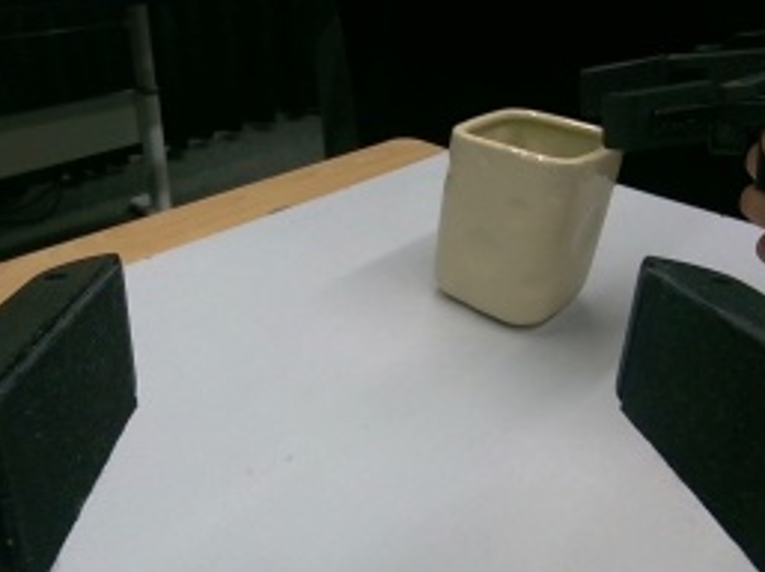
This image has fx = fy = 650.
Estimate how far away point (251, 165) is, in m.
2.33
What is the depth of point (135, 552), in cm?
25.8
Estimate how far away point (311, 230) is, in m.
0.51
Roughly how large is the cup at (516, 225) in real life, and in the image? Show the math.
Physical span: about 13.0 cm
Edges: (494, 316), (544, 114)
Span in the image = sqrt((544 - 494)^2 + (316 - 114)^2) = 208 px
